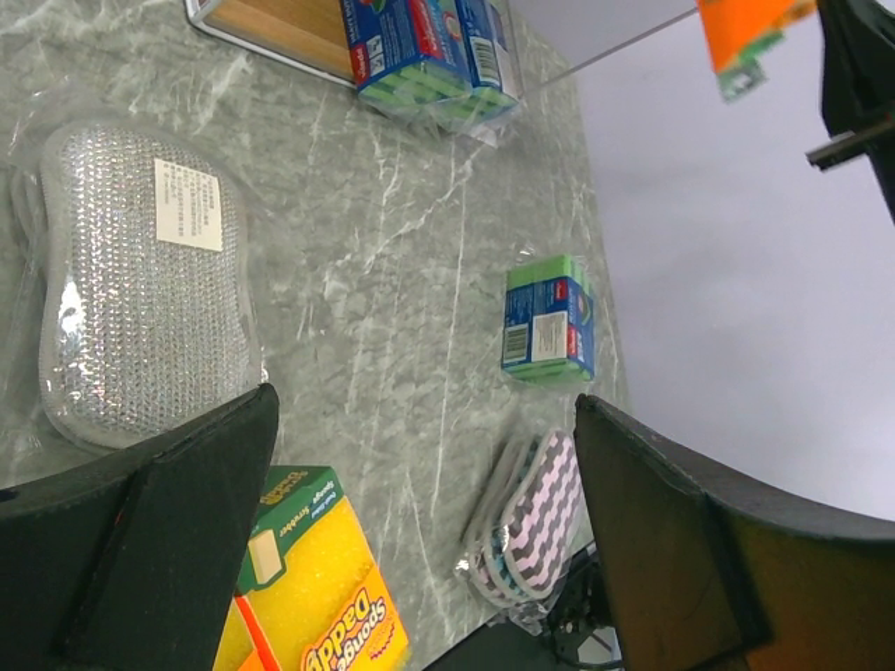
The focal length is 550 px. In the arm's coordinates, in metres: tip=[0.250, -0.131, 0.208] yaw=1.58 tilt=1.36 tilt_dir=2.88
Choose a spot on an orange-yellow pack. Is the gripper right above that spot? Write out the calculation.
Orange-yellow pack: at (312, 608)
Spot straight below the gripper: (115, 456)
Error right in the picture ≈ 0.077 m
Error up in the picture ≈ -0.068 m
Picture right, in the arm's axes = (cos(yaw), sin(yaw)) = (cos(1.58), sin(1.58)) = (-0.009, 1.000)
Picture up, in the arm's axes = (-sin(yaw), cos(yaw)) = (-1.000, -0.009)
Move = error right × picture right + error up × picture up = 0.077 × (-0.009, 1.000) + (-0.068) × (-1.000, -0.009) = (0.067, 0.078) m
Goal = tip + move = (0.250, -0.131) + (0.067, 0.078) = (0.317, -0.053) m
Length of the move = √(0.067² + 0.078²) = 0.103 m
Lined up (within 0.02 m)? 0.103 ≥ 0.02, so no
